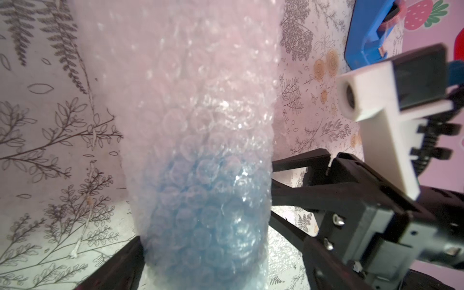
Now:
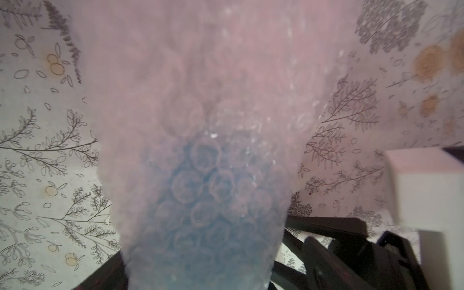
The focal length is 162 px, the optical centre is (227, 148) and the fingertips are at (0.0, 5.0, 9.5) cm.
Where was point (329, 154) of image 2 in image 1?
[282, 133]
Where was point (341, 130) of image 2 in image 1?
[285, 115]
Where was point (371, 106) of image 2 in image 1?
[298, 96]
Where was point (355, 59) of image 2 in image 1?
[286, 63]
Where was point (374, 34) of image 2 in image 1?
[293, 48]
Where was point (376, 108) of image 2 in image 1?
[301, 98]
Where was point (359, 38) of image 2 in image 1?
[285, 49]
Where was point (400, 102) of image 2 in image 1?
[311, 94]
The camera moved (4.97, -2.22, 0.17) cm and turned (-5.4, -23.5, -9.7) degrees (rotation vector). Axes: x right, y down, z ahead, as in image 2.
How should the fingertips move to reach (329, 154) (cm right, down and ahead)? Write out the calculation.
Same point in image 1: (282, 133)
Lens distortion: small
Corrected for the turn = (282, 133) rotated by (5.4, 23.5, 9.7) degrees = (379, 130)
Shift in x = 379 − 329 = 50 px
Pixels from centre = 379 − 227 = 152 px
Depth = (focal length × move right − pixels from centre × move ahead) / shift = (162 × 4.97 − 152 × 0.17) / 50 = (805.14 − 25.84) / 50 = 779.3 / 50 = 15.6 cm
Right of the camera = (x − centre x) × depth / focal length = (329 − 227) × 15.6 / 162 = 9.8 cm
Down from the camera = (y − centre y) × depth / focal length = (154 − 148) × 15.6 / 162 = 0.6 cm
From the fingertips = (right, down, depth) − fingertips = (9.8, 0.6, 15.6) − (0.0, 5.0, 9.5) = (9.8, -4.4, 6.1) cm
If I closed now, would that point be between the fingertips? no
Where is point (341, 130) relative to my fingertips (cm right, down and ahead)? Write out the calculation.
Same point in image 1: (285, 115)
Lens distortion: small
Corrected for the turn = (285, 115) rotated by (5.4, 23.5, 9.7) degrees = (391, 107)
Shift in x = 391 − 341 = 50 px
Pixels from centre = 391 − 227 = 164 px
Depth = (focal length × move right − pixels from centre × move ahead) / shift = (162 × 4.97 − 164 × 0.17) / 50 = (805.14 − 27.88) / 50 = 777.26 / 50 = 15.5 cm
Right of the camera ≈ 11.0 cm
Down from the camera ≈ -1.6 cm
From the fingertips = (right, down, depth) − fingertips = (11.0, -1.6, 15.5) − (0.0, 5.0, 9.5) = (11.0, -6.6, 6.0) cm
If I closed now, would that point be between the fingertips? no
